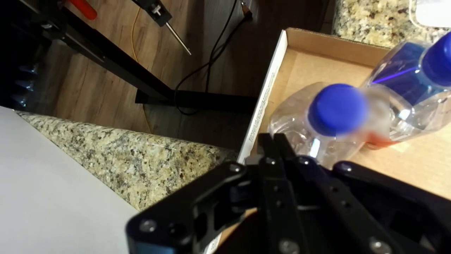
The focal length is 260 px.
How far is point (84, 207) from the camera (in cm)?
27.0
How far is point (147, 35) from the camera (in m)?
1.443
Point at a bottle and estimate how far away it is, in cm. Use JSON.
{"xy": [407, 83], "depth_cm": 18.0}
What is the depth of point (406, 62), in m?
0.180
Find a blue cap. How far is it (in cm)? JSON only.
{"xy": [436, 62], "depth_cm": 15.2}
